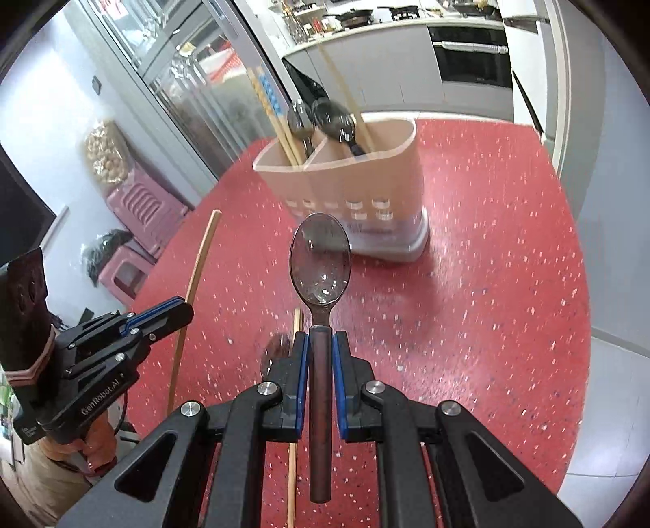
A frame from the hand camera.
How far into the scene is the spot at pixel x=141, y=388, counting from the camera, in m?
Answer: approximately 0.310m
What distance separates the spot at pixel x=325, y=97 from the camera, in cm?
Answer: approximately 87.3cm
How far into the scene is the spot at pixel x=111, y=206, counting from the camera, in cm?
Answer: approximately 105.2cm
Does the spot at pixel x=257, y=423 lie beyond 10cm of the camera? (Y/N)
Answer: N
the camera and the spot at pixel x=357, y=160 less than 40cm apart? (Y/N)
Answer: Y
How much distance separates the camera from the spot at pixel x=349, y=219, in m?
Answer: approximately 0.241m
